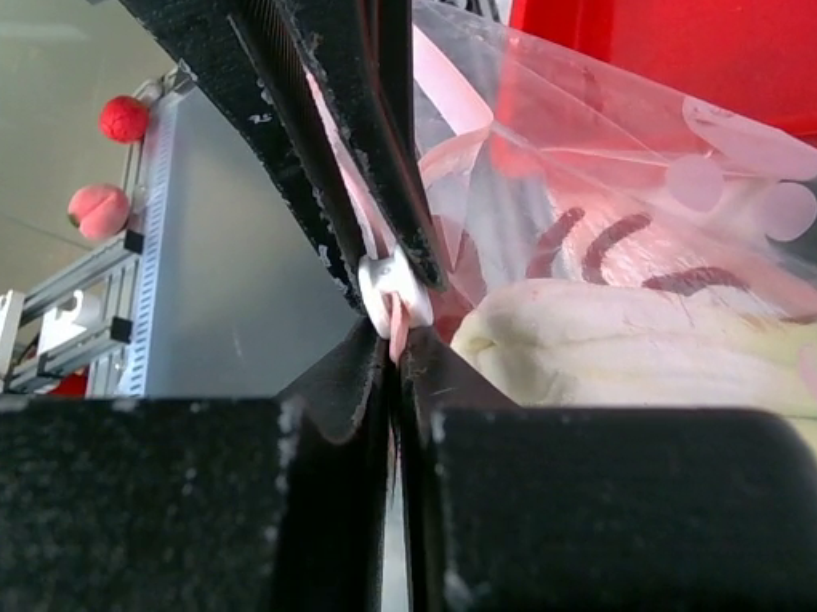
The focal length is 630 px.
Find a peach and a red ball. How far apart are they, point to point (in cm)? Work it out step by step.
Peach: at (101, 210), depth ≈ 83.4 cm
Red ball: at (122, 116), depth ≈ 91.4 cm
Difference across the image ≈ 14.2 cm
Depth difference = 91.4 − 83.4 = 8.0 cm
Distance = √(difference across the image² + depth difference²) = √(14.2² + 8.0²) = 16.3 cm
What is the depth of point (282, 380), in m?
0.571
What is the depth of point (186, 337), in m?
0.685
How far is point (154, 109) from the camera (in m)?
0.958
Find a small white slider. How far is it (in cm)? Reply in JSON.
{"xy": [393, 284], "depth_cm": 11.9}
